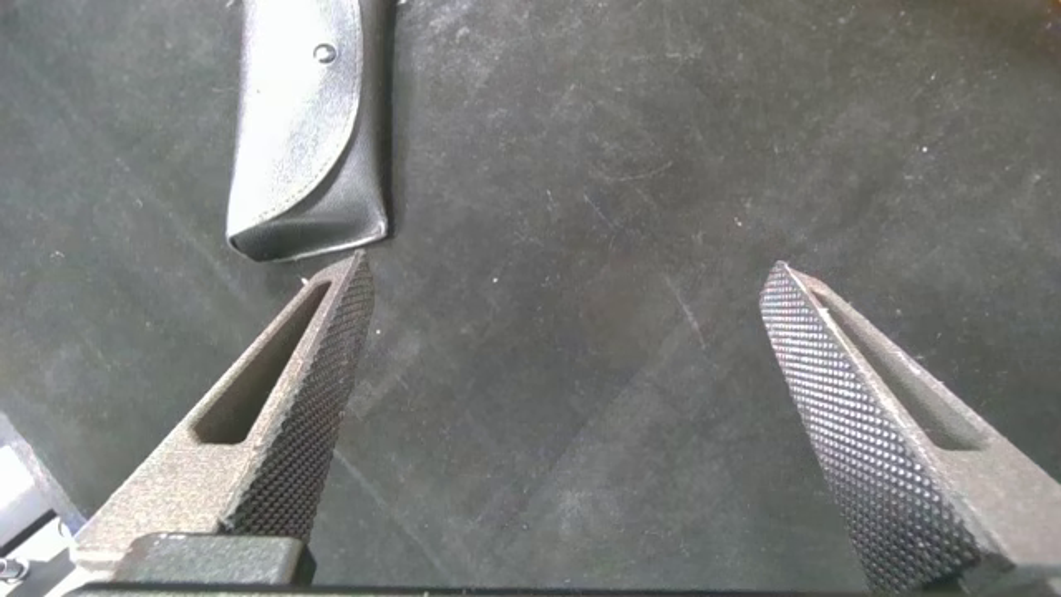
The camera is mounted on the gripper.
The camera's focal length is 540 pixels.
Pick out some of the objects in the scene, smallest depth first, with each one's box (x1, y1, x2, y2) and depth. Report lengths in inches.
- silver metal object: [761, 264, 1061, 592]; 2.7 in
- silver metal object: [227, 0, 393, 260]; 9.5 in

